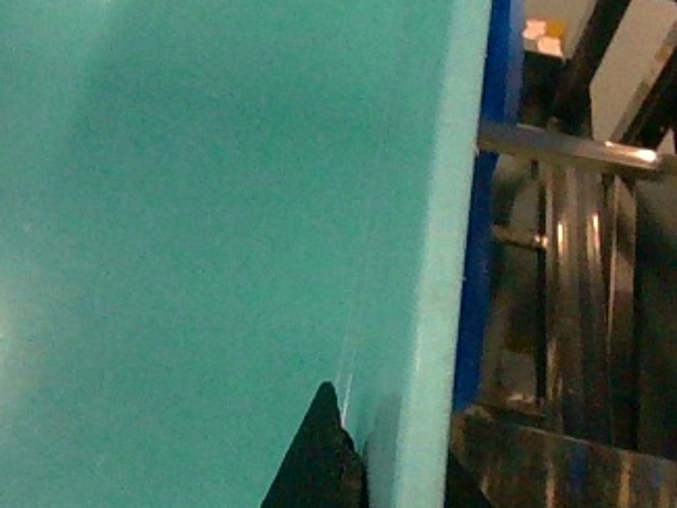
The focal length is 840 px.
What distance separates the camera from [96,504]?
15.9cm

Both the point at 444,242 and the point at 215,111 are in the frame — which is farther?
the point at 215,111

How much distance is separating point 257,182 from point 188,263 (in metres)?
0.02

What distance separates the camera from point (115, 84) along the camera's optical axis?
0.628 ft

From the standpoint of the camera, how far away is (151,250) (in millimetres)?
178

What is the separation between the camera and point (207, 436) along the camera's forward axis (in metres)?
0.17

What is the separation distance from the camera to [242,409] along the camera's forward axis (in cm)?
16.7

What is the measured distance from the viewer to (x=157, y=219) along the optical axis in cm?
18.1

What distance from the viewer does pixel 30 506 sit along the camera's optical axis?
0.16 m

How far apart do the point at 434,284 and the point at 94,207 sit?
11.8 centimetres

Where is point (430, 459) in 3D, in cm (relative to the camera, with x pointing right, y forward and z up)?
(0.8, 7.5, -1.8)

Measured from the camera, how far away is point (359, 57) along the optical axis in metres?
0.20

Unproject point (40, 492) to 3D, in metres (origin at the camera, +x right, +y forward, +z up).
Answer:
(-0.057, 0.159, -0.046)

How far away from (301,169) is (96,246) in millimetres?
47

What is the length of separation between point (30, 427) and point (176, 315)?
1.42 inches

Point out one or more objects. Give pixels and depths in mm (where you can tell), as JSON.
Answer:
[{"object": "steel beam", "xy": [646, 502]}, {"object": "bin", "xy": [17, 115], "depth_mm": 188}]

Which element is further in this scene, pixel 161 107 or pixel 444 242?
pixel 161 107
